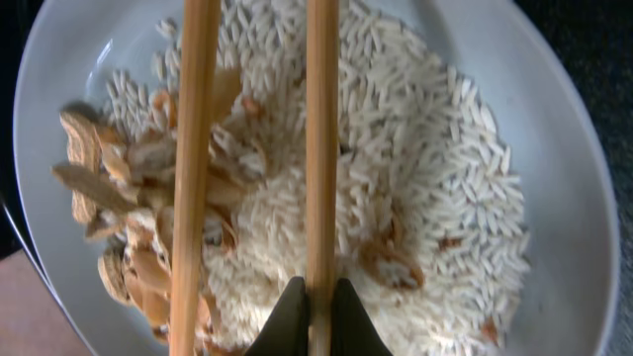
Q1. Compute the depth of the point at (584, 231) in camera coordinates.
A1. 67 millimetres

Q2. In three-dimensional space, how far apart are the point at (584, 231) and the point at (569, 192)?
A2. 9 millimetres

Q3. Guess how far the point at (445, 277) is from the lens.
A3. 91 millimetres

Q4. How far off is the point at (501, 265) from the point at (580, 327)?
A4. 20 millimetres

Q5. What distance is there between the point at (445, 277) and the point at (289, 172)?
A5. 54 millimetres

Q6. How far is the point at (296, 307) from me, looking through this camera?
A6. 74 millimetres

